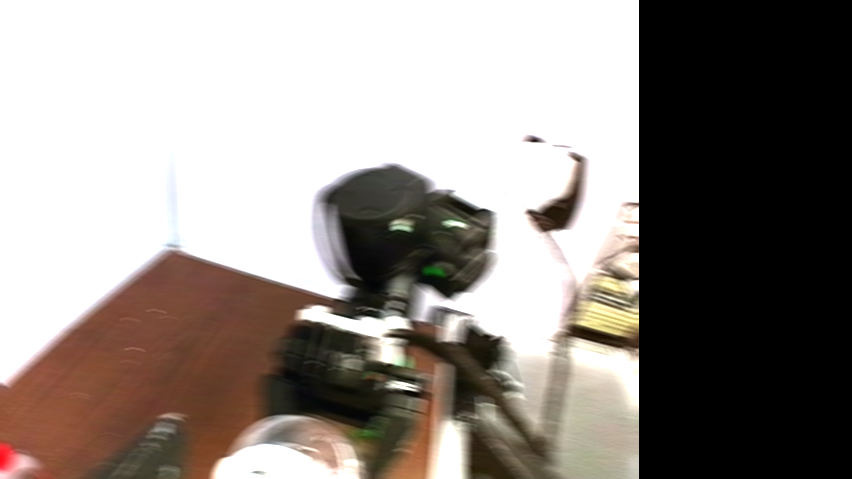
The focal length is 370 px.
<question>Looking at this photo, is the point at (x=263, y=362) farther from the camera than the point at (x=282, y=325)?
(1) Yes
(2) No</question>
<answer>(2) No</answer>
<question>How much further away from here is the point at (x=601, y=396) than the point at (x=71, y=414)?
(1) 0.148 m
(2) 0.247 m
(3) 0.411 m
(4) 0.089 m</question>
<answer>(1) 0.148 m</answer>
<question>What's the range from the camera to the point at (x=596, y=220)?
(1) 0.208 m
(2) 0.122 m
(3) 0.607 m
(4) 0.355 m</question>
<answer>(3) 0.607 m</answer>
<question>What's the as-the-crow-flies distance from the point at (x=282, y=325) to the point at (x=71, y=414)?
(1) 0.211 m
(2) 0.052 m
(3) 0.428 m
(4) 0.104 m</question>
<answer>(3) 0.428 m</answer>
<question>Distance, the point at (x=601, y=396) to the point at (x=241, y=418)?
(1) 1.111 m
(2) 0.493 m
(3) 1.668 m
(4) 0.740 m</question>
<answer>(4) 0.740 m</answer>
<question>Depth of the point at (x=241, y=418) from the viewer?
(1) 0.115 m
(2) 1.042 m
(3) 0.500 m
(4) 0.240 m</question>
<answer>(3) 0.500 m</answer>
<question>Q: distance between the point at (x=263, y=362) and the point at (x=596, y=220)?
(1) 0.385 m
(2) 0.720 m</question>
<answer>(2) 0.720 m</answer>
